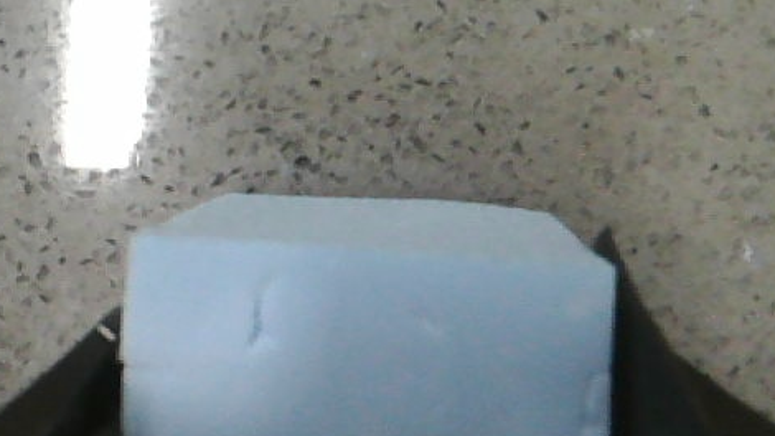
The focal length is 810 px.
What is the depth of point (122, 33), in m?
0.152
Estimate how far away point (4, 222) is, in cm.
15.3
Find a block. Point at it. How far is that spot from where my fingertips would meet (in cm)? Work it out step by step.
Where the fingertips would meet: at (363, 361), depth: about 11.7 cm
Block: at (365, 375), depth: about 9.7 cm
Ahead = object depth - fingertip depth = 9.7 - 11.7 = -2.0 cm
Right of the fingertips: about 0.0 cm
Down from the fingertips: about -0.4 cm
Distance = sqrt(ahead^2 + right^2 + down^2) = sqrt((-2.0)^2 + 0.0^2 + (-0.4)^2) = 2.0 cm
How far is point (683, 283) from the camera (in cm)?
16.8
